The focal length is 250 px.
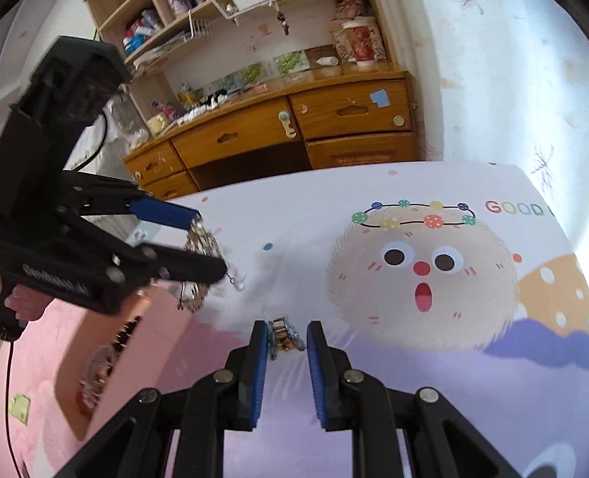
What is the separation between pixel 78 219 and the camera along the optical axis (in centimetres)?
8.7

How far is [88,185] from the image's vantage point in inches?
5.14

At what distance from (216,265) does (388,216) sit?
0.586 ft

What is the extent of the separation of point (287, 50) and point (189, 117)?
1.895 ft

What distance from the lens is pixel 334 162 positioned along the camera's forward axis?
76.2 cm

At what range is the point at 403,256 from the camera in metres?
0.201

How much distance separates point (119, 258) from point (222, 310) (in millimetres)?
137

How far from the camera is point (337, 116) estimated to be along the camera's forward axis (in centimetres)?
65.0

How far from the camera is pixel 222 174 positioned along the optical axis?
91.4cm

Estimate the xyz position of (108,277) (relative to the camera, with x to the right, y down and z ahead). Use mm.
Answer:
(-72, 13, 77)

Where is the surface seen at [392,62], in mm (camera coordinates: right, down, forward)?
(338, -622, 661)

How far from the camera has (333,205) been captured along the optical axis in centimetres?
27.8

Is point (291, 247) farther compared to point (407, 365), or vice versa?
point (291, 247)

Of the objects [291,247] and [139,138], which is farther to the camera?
[139,138]

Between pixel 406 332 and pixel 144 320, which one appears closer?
pixel 406 332

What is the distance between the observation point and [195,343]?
0.199 metres

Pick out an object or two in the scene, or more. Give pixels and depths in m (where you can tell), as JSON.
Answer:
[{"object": "open pink box", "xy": [122, 341]}, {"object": "cartoon-printed cloth", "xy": [421, 267], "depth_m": 0.187}]

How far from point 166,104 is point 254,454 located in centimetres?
149.3
